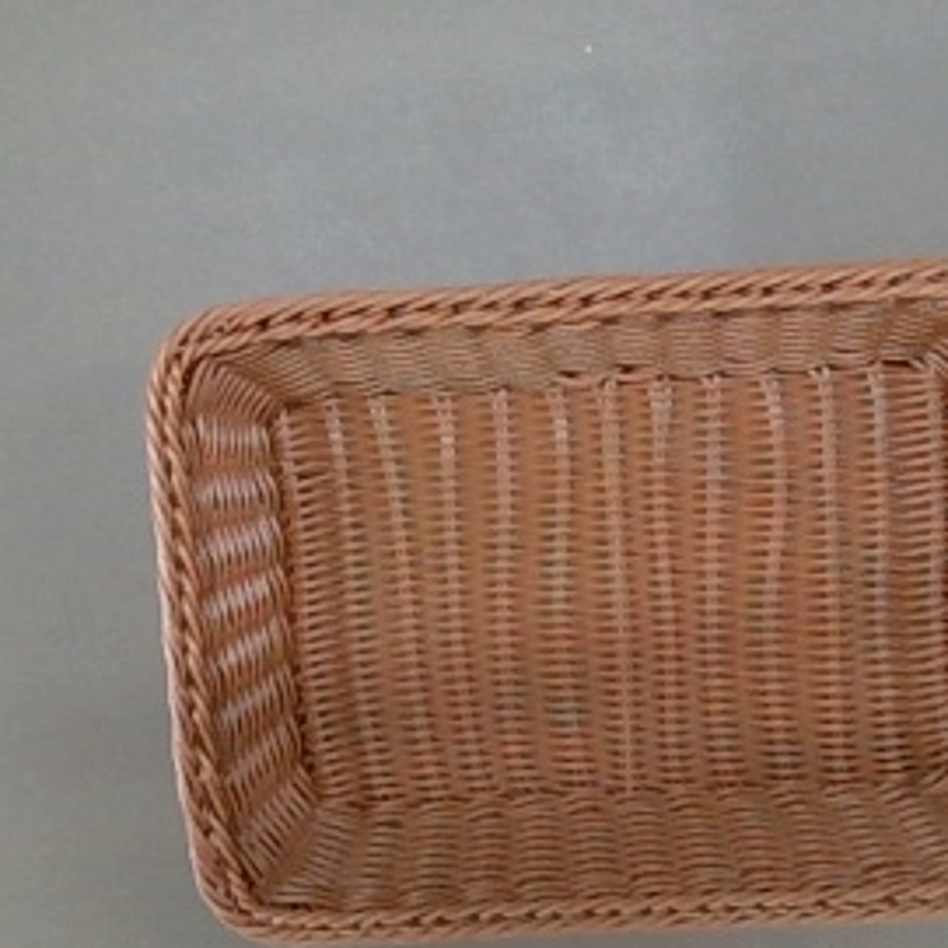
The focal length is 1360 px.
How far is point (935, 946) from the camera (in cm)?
56.6
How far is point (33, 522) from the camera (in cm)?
56.7
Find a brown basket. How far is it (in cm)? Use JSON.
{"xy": [606, 603], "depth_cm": 55.5}
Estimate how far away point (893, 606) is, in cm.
55.1
